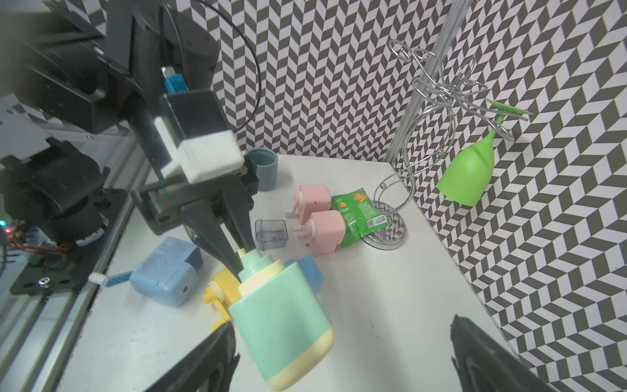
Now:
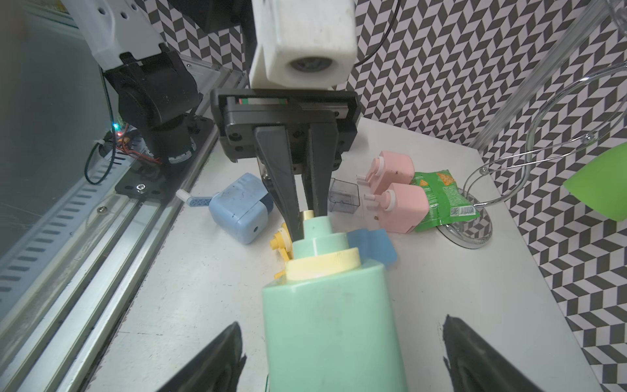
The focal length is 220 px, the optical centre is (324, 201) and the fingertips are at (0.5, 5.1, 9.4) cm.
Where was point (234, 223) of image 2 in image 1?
[160, 290]
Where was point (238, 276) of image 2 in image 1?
[174, 340]
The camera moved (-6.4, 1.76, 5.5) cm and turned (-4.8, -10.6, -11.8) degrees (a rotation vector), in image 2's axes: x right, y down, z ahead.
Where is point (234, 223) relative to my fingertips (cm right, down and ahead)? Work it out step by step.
Same point in image 1: (160, 290)
Lens distortion: small
Without the rotation = (160, 290) rotated by (4.8, 10.6, 11.8) degrees = (208, 234)
Parallax in x = 208 - 234 = -26 px
Pixels from centre = 208 - 324 = -116 px
Depth = (focal length × move right - pixels from centre × move ahead) / parallax = (220 × (-6.4) - (-116) × 5.5) / (-26) = (-1408 - (-638)) / (-26) = -770 / (-26) = 29.6 cm
Right of the camera ≈ -12.2 cm
Down from the camera ≈ 2.8 cm
From the fingertips = (right, down, depth) - fingertips = (-12.2, 2.8, 29.6) - (0.5, 5.1, 9.4) = (-12.7, -2.3, 20.2) cm
Between the fingers? no
